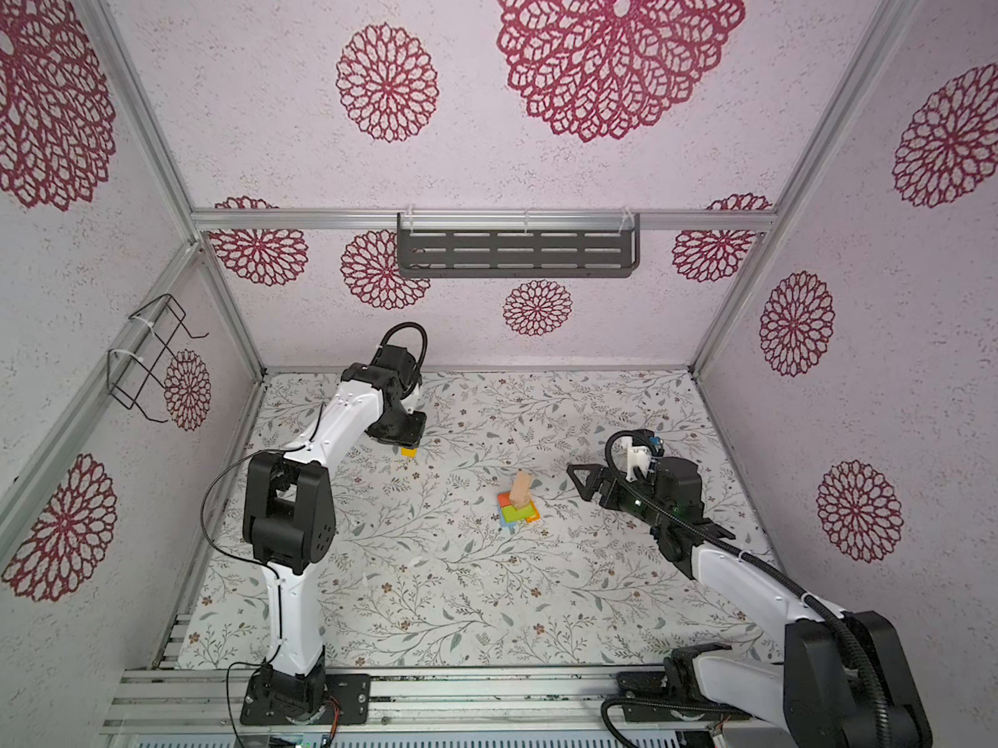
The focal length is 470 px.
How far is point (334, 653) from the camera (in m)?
0.801
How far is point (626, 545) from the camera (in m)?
0.928
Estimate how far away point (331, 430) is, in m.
0.596
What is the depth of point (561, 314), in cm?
116.7
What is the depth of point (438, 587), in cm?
87.7
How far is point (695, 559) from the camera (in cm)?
61.9
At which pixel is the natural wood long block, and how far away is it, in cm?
(520, 493), 89.0 cm
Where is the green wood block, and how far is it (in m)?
(511, 514), 0.947 m
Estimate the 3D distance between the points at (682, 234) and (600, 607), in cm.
79.0
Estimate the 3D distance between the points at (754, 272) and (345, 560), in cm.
107.1
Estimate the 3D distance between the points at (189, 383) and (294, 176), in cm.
47.4
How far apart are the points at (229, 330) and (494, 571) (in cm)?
84.3
